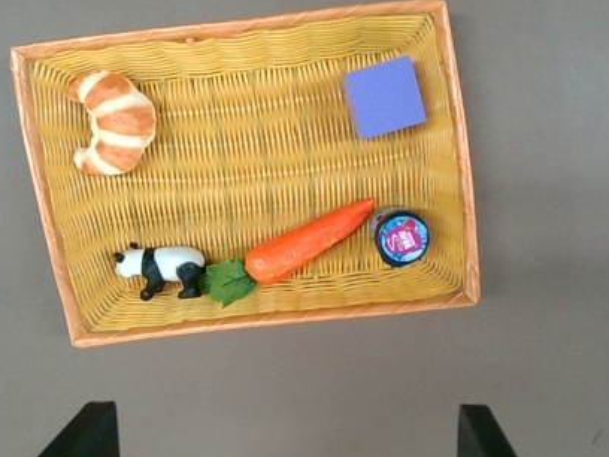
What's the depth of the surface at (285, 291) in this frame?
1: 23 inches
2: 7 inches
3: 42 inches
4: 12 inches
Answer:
1
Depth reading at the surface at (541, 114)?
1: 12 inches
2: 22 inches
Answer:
2
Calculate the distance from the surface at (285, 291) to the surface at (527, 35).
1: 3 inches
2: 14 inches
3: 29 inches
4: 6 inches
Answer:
2
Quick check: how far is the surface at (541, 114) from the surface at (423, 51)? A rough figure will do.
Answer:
6 inches
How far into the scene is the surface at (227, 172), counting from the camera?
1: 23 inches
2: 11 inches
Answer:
1
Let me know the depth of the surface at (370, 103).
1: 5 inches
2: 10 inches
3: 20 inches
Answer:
3
